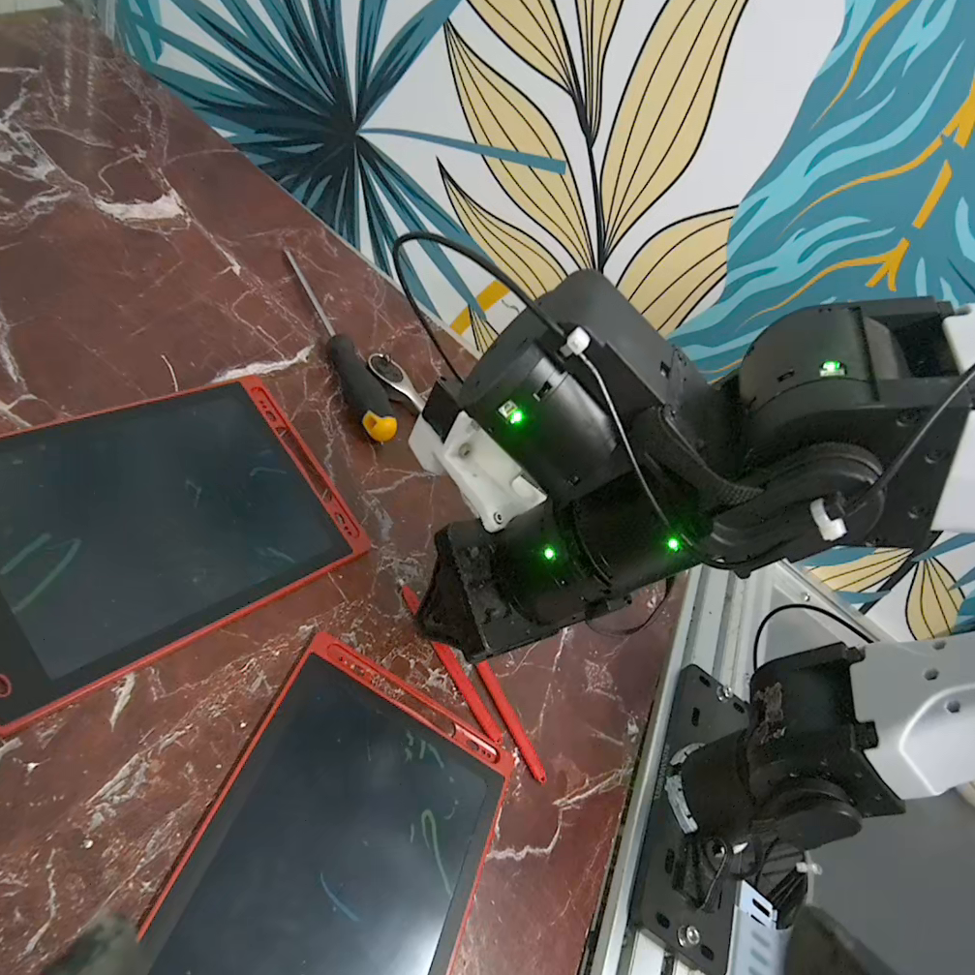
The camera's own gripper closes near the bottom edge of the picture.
How far ahead of your fingertips is the tablet located at (79, 539), counting only the way the gripper faces? Round it.
Answer:
25 centimetres
Quick one: lateral offset from the jaws to the tablet located at (79, 539)? Round it.
Answer:
left: 20 centimetres
